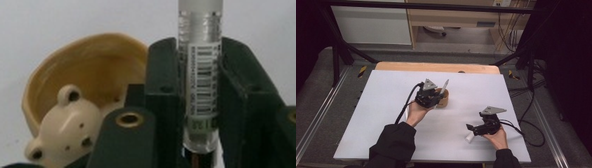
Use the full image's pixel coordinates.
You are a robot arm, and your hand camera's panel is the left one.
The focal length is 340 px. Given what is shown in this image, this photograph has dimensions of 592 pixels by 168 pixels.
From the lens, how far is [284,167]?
0.069m

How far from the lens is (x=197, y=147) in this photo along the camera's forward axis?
0.309 ft

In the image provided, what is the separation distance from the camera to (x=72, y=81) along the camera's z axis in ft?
0.701

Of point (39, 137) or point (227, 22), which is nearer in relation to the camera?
point (39, 137)

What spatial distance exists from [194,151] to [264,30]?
0.821 ft

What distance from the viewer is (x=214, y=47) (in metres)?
0.087

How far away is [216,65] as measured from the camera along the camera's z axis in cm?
8.9

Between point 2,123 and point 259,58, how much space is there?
21.6 centimetres

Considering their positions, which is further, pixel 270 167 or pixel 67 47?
pixel 67 47

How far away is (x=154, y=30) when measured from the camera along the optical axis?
1.017ft

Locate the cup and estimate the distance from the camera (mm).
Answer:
[84, 76], 218 mm

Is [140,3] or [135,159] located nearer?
[135,159]

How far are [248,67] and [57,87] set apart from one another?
144 mm

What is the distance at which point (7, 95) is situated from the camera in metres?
0.267

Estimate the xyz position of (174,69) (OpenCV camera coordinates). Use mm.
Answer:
(7, -4, 87)

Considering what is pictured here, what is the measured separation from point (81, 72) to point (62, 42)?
95 millimetres

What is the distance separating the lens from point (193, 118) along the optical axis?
9.3cm

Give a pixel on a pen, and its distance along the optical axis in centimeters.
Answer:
[199, 86], 9.0 centimeters

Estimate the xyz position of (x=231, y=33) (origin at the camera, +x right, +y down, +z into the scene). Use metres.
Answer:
(0.079, -0.047, 0.310)
